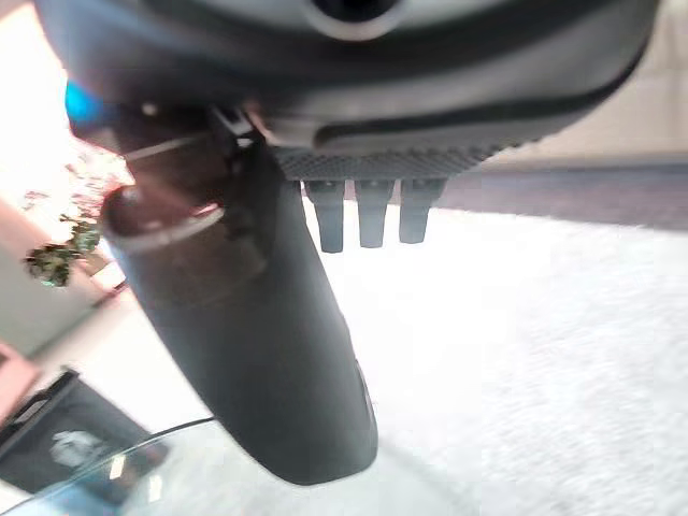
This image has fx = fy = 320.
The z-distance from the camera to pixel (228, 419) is 74 mm.
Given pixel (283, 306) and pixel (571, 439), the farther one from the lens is pixel (571, 439).
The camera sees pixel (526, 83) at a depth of 48 mm.
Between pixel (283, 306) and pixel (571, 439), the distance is 492 mm.
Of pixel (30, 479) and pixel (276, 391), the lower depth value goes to pixel (276, 391).
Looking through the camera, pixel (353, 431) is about 87 mm away.
